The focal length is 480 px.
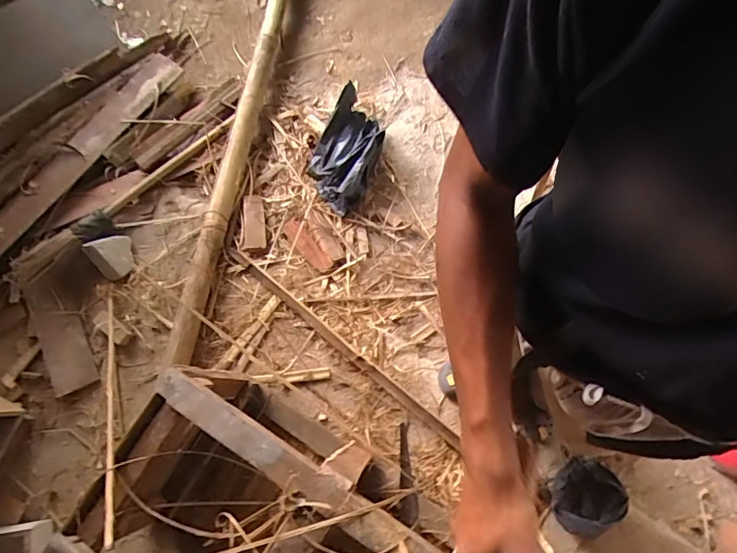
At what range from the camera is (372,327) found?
4.631ft

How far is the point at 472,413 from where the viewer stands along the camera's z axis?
0.414 meters

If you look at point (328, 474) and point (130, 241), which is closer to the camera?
point (328, 474)

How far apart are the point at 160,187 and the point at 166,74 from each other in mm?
427

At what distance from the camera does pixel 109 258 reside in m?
1.456

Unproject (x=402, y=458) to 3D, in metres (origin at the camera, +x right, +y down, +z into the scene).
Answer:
(0.091, 0.491, 1.285)

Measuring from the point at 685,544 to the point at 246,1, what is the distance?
7.512 ft

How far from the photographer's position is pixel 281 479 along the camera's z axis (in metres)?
0.872

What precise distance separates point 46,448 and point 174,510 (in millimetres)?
518

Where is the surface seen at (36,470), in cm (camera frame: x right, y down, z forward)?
(-94.7, 55.3, 136.0)

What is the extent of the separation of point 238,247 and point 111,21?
1113mm

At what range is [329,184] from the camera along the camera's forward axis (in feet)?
4.965

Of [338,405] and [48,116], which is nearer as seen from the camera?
[338,405]

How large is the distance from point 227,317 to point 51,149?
792mm

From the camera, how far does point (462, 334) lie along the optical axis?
42.0 cm

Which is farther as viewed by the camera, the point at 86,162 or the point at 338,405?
the point at 86,162

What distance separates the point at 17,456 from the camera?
1361mm

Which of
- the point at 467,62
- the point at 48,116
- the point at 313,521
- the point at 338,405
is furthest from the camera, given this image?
the point at 48,116

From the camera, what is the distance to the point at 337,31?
1766mm

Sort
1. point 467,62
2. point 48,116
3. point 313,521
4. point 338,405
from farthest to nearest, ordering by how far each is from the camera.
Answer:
point 48,116
point 338,405
point 313,521
point 467,62

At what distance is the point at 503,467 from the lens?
0.403m

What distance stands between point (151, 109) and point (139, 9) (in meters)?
0.616

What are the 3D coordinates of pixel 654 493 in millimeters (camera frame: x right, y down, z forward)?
(766, 581, 1276)
